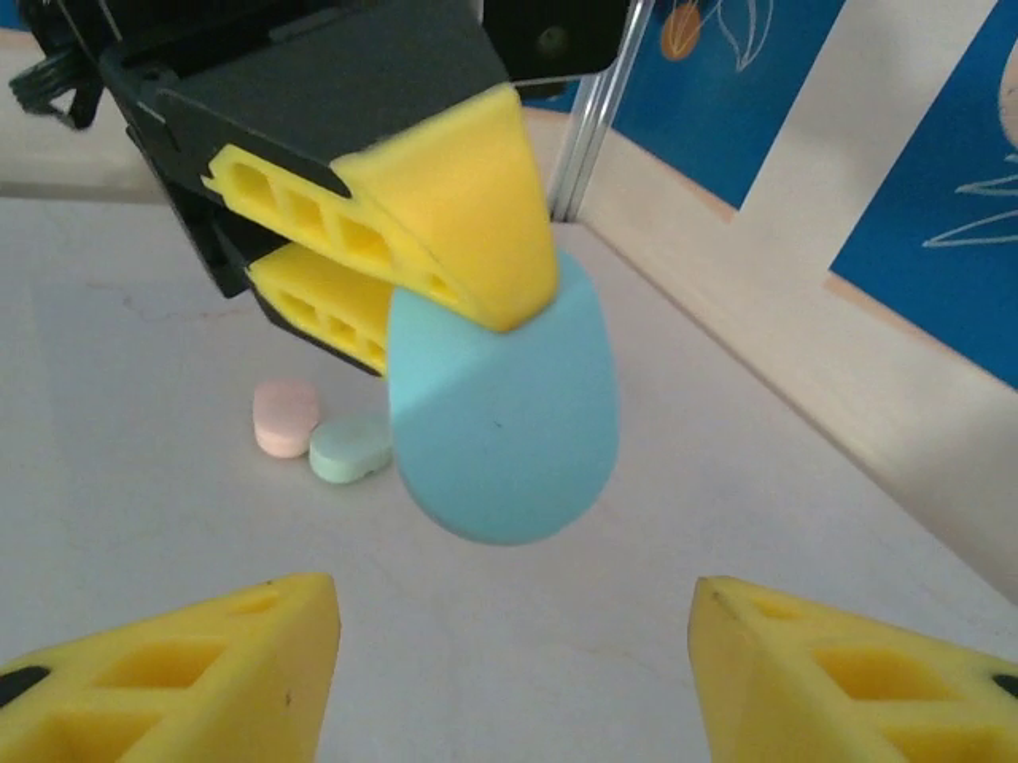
> which way does the case seen at (501, 398) need to move to get to the pink bud seen at (285, 417)? left or right?
Left.
> With respect to the mint bud seen at (352, 449), what is the relative position of the pink bud seen at (285, 417) along the camera's left/right, up/down and forward/back axes? Report lengths in mm.
Left 44 millimeters, up 20 millimeters, forward 5 millimeters.
> Given a maximum jaw aperture of 30 millimeters, is the pink bud seen at (285, 417) too wide to be grasped between the jaws? Reply YES or NO.
YES.
> hey, quick one: if someone slid the mint bud seen at (352, 449) over to the case seen at (501, 398), would it be getting closer to the camera or farther from it?
Closer.
